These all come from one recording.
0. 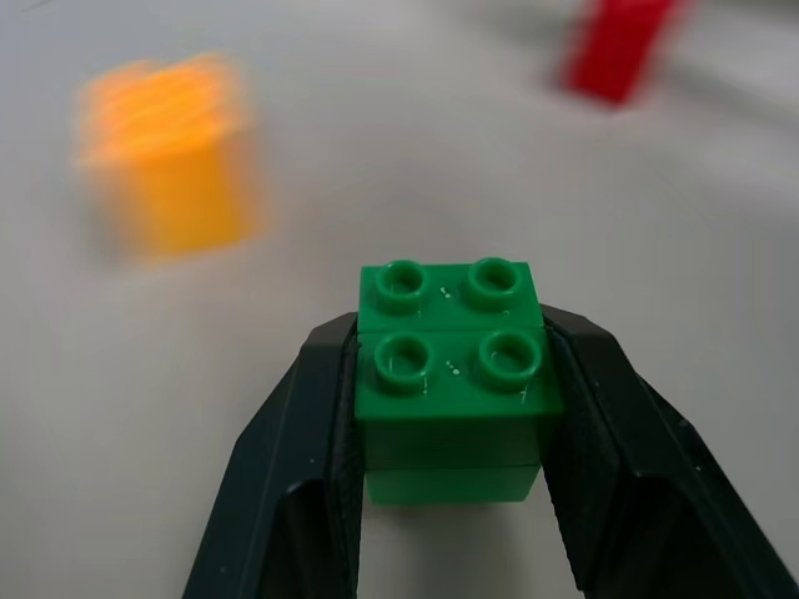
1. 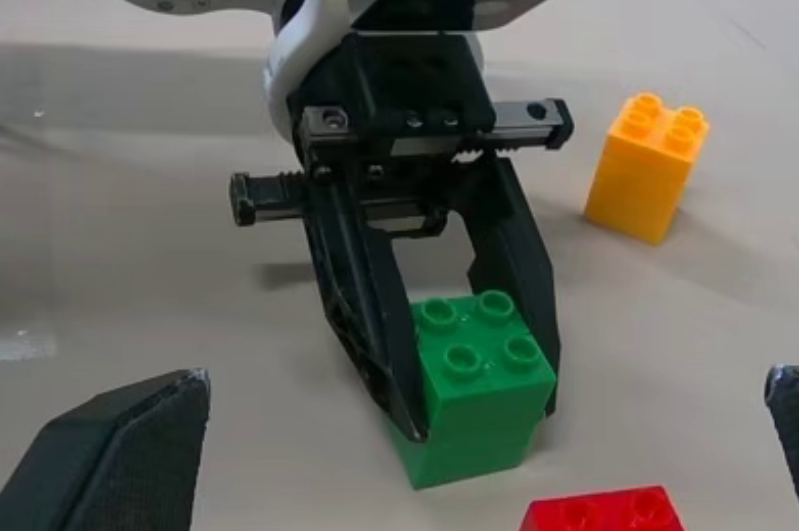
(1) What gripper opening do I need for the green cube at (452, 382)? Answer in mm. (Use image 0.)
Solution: Roughly 31 millimeters.
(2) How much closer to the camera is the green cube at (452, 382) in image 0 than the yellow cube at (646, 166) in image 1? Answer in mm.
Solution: 192 millimeters.
